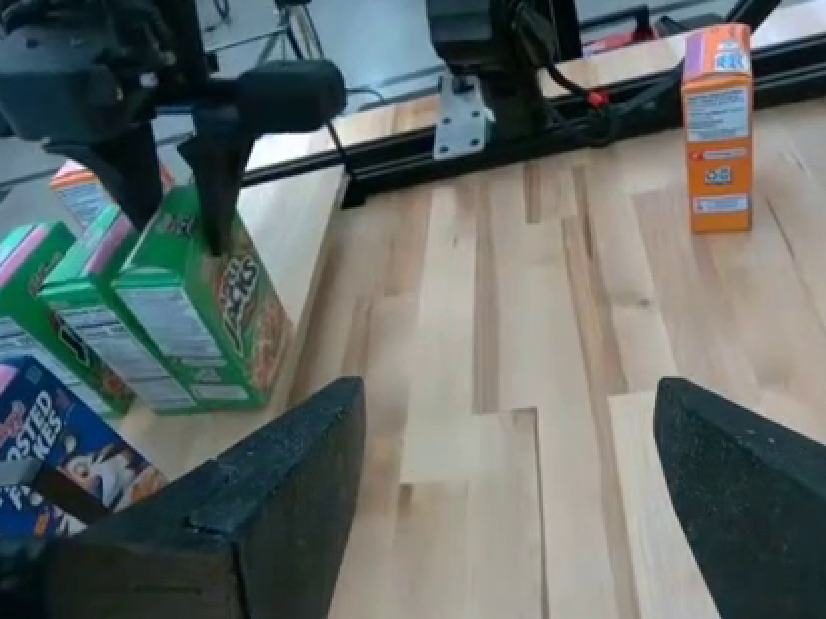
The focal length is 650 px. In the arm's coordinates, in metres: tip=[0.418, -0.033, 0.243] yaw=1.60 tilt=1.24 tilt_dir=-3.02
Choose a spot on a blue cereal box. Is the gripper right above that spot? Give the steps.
Blue cereal box: at (20, 418)
Spot straight below the gripper: below the picture
Gap right in the picture ≈ -0.248 m
Gap up in the picture ≈ 0.122 m
Picture right, in the arm's axes = (cos(yaw), sin(yaw)) = (cos(1.60), sin(1.60)) = (-0.029, 1.000)
Picture up, in the arm's axes = (-sin(yaw), cos(yaw)) = (-1.000, -0.029)
Move = gap right * picture right + gap up * picture up = -0.248 * (-0.029, 1.000) + 0.122 * (-1.000, -0.029) = (-0.115, -0.252) m
New position = tip + move = (0.418, -0.033) + (-0.115, -0.252) = (0.303, -0.285) m
Distance to move = sqrt((-0.115)^2 + (-0.252)^2) = 0.277 m
Lined up (within 0.02 m)? 0.277 >= 0.02, so no
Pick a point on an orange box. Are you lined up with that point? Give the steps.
Orange box: at (719, 64)
Spot straight below the gripper: below the picture
Gap right in the picture ≈ 0.135 m
Gap up in the picture ≈ 0.327 m
Picture right, in the arm's axes = (cos(yaw), sin(yaw)) = (cos(1.60), sin(1.60)) = (-0.029, 1.000)
Picture up, in the arm's axes = (-sin(yaw), cos(yaw)) = (-1.000, -0.029)
Move = gap right * picture right + gap up * picture up = 0.135 * (-0.029, 1.000) + 0.327 * (-1.000, -0.029) = (-0.331, 0.126) m
New position = tip + move = (0.418, -0.033) + (-0.331, 0.126) = (0.087, 0.093) m
Distance to move = sqrt((-0.331)^2 + 0.126^2) = 0.354 m
Lined up (within 0.02 m)? 0.354 >= 0.02, so no
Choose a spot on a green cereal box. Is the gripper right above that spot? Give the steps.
Green cereal box: at (202, 299)
Spot straight below the gripper: below the picture
Gap right in the picture ≈ -0.182 m
Gap up in the picture ≈ 0.199 m
Picture right, in the arm's axes = (cos(yaw), sin(yaw)) = (cos(1.60), sin(1.60)) = (-0.029, 1.000)
Picture up, in the arm's axes = (-sin(yaw), cos(yaw)) = (-1.000, -0.029)
Move = gap right * picture right + gap up * picture up = -0.182 * (-0.029, 1.000) + 0.199 * (-1.000, -0.029) = (-0.194, -0.188) m
New position = tip + move = (0.418, -0.033) + (-0.194, -0.188) = (0.224, -0.221) m
Distance to move = sqrt((-0.194)^2 + (-0.188)^2) = 0.270 m
Lined up (within 0.02 m)? 0.270 >= 0.02, so no
